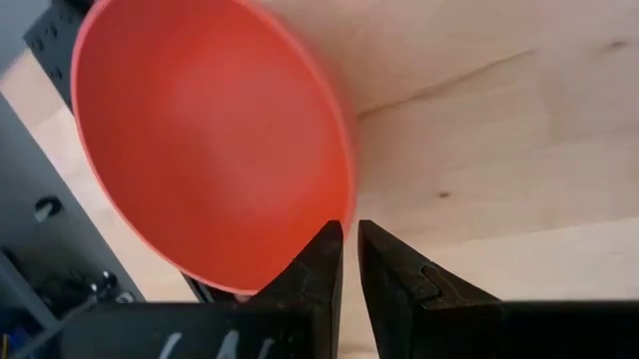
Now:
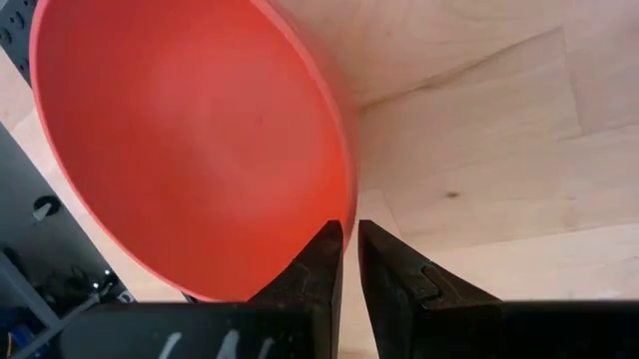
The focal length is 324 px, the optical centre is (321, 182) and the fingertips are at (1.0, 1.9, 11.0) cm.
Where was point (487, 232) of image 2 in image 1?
[476, 230]
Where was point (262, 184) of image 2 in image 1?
[270, 184]
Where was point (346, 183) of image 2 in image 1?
[347, 183]
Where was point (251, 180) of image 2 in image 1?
[260, 180]
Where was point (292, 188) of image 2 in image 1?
[297, 188]
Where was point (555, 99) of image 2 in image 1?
[533, 111]
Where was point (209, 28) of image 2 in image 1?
[227, 42]
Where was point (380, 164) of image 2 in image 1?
[379, 166]
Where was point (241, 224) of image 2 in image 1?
[250, 220]
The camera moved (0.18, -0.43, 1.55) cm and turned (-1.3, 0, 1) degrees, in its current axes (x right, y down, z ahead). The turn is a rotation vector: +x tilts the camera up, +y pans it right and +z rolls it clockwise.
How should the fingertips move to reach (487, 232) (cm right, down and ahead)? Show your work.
In image 1: (476, 230)
Lens distortion: small
Corrected for the turn = (476, 230) rotated by (1.3, 0, -1) degrees = (476, 220)
Disparity in y = 220 - 232 = -12 px
Pixels from centre = 220 - 182 = 38 px
Depth = (focal length · move down - pixels from centre · move ahead) / disparity = (324 · (-0.43) - 38 · 1.55) / (-12) = (-139.32 - 58.9) / (-12) = -198.22 / (-12) = 16.5 cm
Right of the camera = (x - centre x) · depth / focal length = (487 - 321) · 16.5 / 324 = 8.5 cm
Down from the camera = (y - centre y) · depth / focal length = (232 - 182) · 16.5 / 324 = 2.5 cm
Offset = (right, down, depth) - fingertips = (8.5, 2.5, 16.5) - (1.0, 1.9, 11.0) = (7.5, 0.6, 5.5) cm
If I closed now, would that point be between the fingertips? no
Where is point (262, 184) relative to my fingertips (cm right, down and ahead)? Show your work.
In image 1: (270, 184)
Lens distortion: small
Corrected for the turn = (270, 184) rotated by (1.3, 0, -1) degrees = (270, 178)
Disparity in x = 270 - 262 = 8 px, too small to triangulate
Depth ≈ 17.7 cm
Right of the camera = (x - centre x) · depth / focal length = (262 - 321) · 17.7 / 324 = -3.2 cm
Down from the camera = (y - centre y) · depth / focal length = (184 - 182) · 17.7 / 324 = 0.1 cm
Offset = (right, down, depth) - fingertips = (-3.2, 0.1, 17.7) - (1.0, 1.9, 11.0) = (-4.2, -1.8, 6.7) cm
If I closed now, would that point be between the fingertips? no
